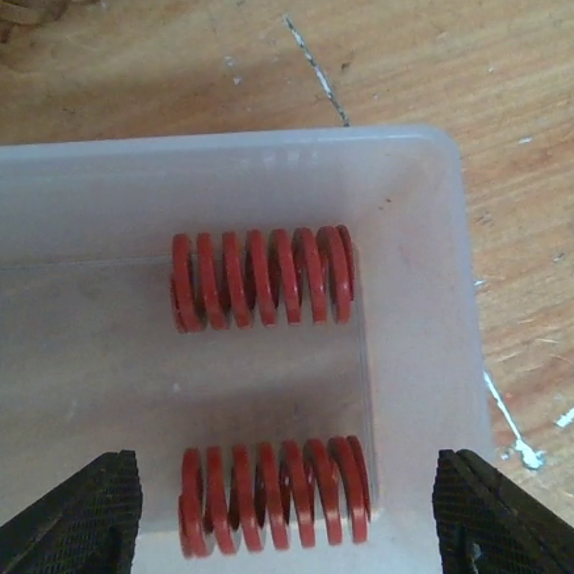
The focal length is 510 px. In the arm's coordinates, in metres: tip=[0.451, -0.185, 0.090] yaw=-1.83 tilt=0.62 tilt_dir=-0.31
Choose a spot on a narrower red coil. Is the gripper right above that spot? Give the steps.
Narrower red coil: at (287, 478)
Where the gripper would land: (281, 443)
Offset right in the image ≈ 0.001 m
Offset up in the image ≈ -0.009 m
Image right, in the arm's axes = (cos(yaw), sin(yaw)) = (cos(-1.83), sin(-1.83)) = (-0.256, -0.967)
Image up, in the arm's axes = (-sin(yaw), cos(yaw)) = (0.967, -0.256)
Move = offset right · image right + offset up · image up = 0.001 · (-0.256, -0.967) + (-0.009) · (0.967, -0.256) = (-0.009, 0.001) m
New position = tip + move = (0.451, -0.185) + (-0.009, 0.001) = (0.442, -0.184) m
Distance to move = √((-0.009)² + 0.001²) = 0.009 m
Lined up (within 0.02 m)? 0.009 < 0.02, so yes
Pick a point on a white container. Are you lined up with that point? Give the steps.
White container: at (20, 352)
Where the gripper would land: (281, 443)
Offset right in the image ≈ -0.086 m
Offset up in the image ≈ 0.027 m
Image right, in the arm's axes = (cos(yaw), sin(yaw)) = (cos(-1.83), sin(-1.83)) = (-0.256, -0.967)
Image up, in the arm's axes = (-sin(yaw), cos(yaw)) = (0.967, -0.256)
Move = offset right · image right + offset up · image up = -0.086 · (-0.256, -0.967) + 0.027 · (0.967, -0.256) = (0.048, 0.076) m
New position = tip + move = (0.451, -0.185) + (0.048, 0.076) = (0.499, -0.109) m
Distance to move = √(0.048² + 0.076²) = 0.090 m
Lined up (within 0.02 m)? 0.090 ≥ 0.02, so no
